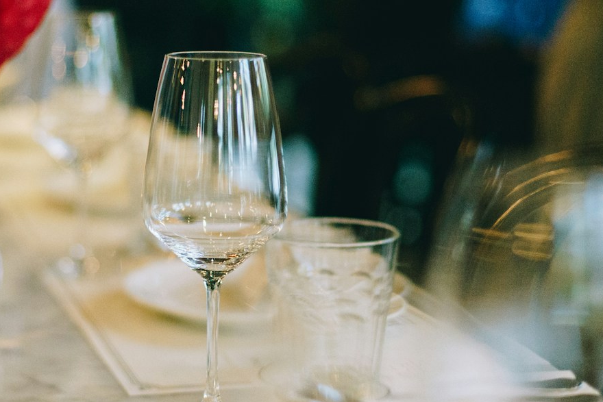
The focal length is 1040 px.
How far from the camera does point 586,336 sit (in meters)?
0.64

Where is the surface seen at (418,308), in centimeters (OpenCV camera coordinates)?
(11, 10, 101)

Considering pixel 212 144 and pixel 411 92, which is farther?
pixel 411 92

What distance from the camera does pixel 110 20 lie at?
53.1 inches

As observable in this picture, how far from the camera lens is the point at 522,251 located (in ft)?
3.37

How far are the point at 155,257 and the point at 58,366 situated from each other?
1.29 ft

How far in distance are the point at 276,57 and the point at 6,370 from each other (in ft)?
5.19

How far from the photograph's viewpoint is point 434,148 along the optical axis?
4223mm

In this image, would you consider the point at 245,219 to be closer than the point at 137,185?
Yes

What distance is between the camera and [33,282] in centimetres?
120

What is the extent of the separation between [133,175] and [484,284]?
69 centimetres

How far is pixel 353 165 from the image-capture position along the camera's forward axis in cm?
240

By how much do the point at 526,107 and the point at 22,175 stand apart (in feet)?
8.16

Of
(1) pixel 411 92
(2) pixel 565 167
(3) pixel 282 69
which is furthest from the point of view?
(3) pixel 282 69

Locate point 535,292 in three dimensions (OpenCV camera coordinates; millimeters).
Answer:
(186, 73, 845)

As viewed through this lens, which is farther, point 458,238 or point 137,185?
point 137,185

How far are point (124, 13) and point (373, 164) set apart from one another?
126 inches

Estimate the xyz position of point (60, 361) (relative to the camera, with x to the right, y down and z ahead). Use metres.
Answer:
(-0.22, 0.15, 0.94)

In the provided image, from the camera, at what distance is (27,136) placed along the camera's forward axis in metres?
2.03

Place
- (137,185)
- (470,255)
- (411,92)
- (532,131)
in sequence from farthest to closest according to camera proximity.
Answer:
(532,131) > (411,92) > (137,185) > (470,255)

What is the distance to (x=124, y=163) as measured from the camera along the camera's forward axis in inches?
68.9

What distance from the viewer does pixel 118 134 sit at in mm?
1329

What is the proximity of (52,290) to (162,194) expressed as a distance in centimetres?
45
